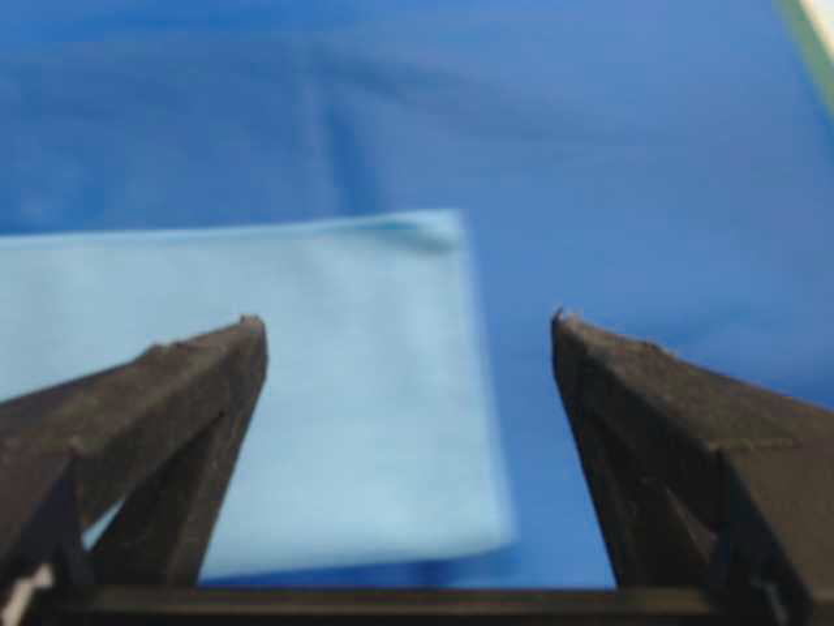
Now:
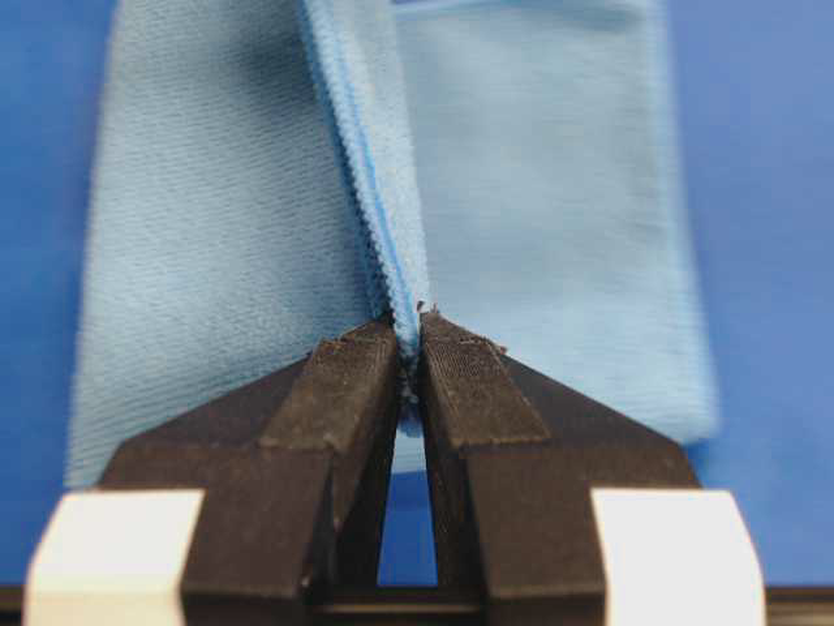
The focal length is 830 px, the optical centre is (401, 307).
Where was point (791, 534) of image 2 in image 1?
out of view
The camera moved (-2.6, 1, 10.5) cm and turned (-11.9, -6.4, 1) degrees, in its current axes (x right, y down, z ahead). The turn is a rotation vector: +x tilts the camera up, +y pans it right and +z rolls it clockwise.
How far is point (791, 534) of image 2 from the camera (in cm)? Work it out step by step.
In image 1: out of view, so can't triangulate
Depth by eye ≈ 18.7 cm
